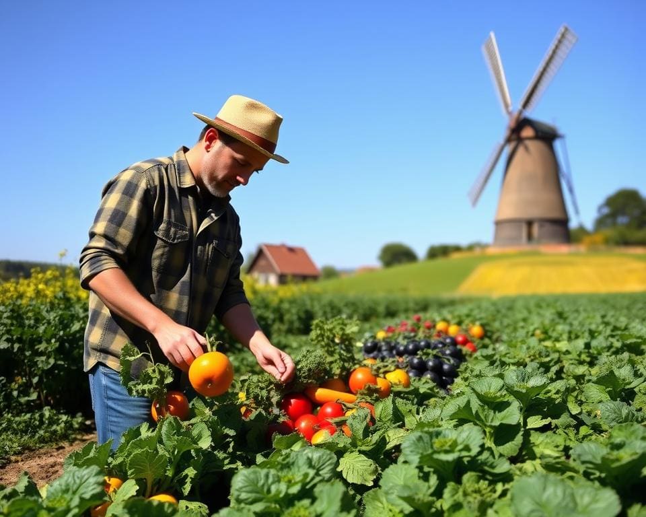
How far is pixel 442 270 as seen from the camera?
5147cm

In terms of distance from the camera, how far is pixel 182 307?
110 inches

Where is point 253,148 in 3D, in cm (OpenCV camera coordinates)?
(-35, -56, 271)

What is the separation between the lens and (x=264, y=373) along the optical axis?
3.04 meters

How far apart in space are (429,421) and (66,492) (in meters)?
1.43

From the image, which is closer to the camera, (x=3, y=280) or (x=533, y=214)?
(x=3, y=280)

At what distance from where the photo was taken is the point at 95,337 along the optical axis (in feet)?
8.87

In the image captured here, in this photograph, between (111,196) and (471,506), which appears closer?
(471,506)

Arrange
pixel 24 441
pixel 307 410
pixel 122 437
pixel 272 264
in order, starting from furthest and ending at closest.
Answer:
pixel 272 264 > pixel 24 441 > pixel 307 410 > pixel 122 437

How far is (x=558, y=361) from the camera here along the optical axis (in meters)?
3.94

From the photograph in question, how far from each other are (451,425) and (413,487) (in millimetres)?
477

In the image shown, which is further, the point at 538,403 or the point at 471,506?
the point at 538,403

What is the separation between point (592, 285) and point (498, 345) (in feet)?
131

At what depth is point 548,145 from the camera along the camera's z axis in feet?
153

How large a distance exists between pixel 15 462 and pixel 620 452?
4.37m

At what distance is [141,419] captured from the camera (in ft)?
8.75

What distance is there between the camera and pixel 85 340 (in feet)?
9.06

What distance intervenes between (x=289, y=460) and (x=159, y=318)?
0.89 m

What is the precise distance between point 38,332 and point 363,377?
359cm

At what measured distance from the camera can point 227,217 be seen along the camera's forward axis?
3031mm

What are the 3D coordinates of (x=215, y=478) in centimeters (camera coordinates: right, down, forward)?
(-45, 93, 226)

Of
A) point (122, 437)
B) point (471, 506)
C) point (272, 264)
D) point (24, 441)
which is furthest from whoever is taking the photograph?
point (272, 264)

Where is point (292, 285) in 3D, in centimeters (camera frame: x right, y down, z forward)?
(-91, 81, 1591)
